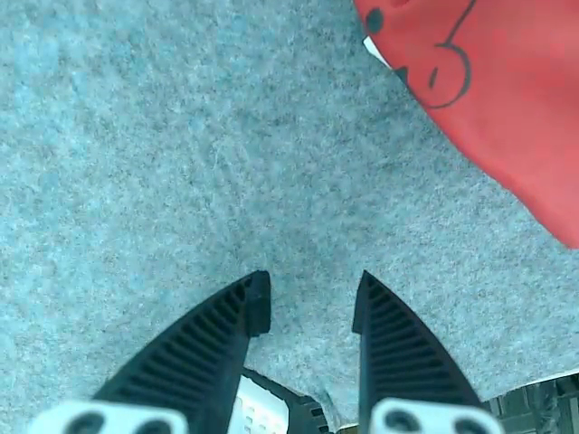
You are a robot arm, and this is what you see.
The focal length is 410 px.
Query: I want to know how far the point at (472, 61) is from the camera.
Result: 16.0 centimeters
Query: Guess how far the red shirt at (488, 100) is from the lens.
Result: 16.6 centimeters
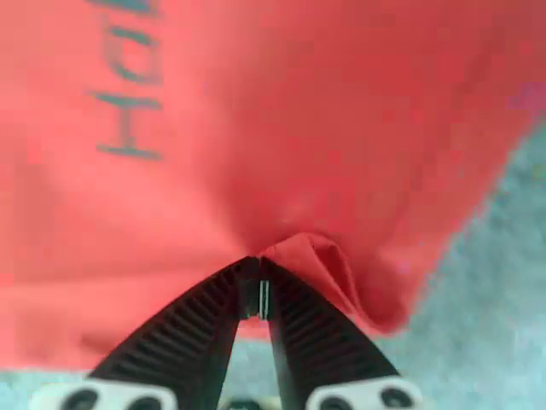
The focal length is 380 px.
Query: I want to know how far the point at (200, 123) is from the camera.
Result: 11.8 centimeters
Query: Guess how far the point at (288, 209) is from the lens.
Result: 13.5 centimeters
